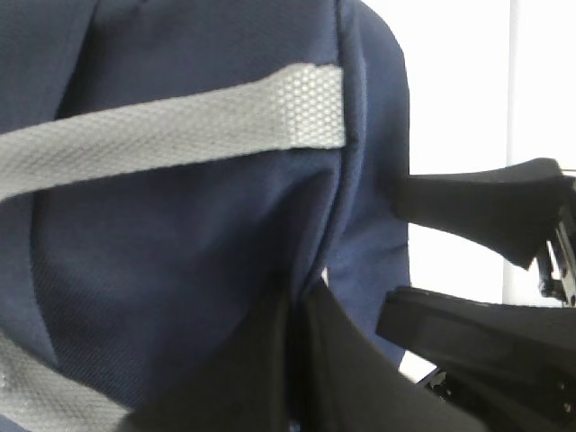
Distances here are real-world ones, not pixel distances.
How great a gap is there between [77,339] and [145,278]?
23mm

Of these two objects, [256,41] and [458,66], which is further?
[458,66]

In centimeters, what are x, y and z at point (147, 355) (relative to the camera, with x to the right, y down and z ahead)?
(-3.9, 4.2, 12.2)

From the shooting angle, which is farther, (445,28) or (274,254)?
(445,28)

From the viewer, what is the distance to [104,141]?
3.74 inches

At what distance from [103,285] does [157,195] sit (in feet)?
0.092

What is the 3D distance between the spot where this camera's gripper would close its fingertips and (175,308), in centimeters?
3.3

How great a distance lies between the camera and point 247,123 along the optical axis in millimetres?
98

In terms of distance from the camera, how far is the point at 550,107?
71.7 centimetres

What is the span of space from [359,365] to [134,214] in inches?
2.64

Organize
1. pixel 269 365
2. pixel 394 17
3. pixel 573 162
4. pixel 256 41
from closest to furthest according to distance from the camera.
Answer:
pixel 269 365 < pixel 256 41 < pixel 394 17 < pixel 573 162

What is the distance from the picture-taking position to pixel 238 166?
108 millimetres

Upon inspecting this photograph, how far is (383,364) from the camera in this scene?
0.076 meters

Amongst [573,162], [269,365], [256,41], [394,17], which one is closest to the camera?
[269,365]

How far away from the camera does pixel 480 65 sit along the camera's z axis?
67.1cm

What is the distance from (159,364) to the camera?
123 mm

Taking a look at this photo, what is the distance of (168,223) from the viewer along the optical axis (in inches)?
4.47

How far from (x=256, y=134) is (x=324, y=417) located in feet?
0.194

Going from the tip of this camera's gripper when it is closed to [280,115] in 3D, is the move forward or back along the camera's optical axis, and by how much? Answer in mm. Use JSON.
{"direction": "back", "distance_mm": 23}

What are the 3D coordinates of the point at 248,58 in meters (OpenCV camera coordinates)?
(-0.009, -0.033, 0.103)

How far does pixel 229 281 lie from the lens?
0.395 feet

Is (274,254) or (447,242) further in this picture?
(447,242)

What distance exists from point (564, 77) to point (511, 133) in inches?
4.40

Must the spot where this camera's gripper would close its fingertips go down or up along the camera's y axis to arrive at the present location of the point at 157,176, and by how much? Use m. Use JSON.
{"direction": "up", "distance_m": 0.038}

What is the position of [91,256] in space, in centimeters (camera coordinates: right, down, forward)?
(-5.0, 1.4, 11.3)

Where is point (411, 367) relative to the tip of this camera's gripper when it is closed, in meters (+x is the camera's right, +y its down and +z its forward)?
(0.162, 0.190, 0.473)

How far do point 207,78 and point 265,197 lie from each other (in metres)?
0.032
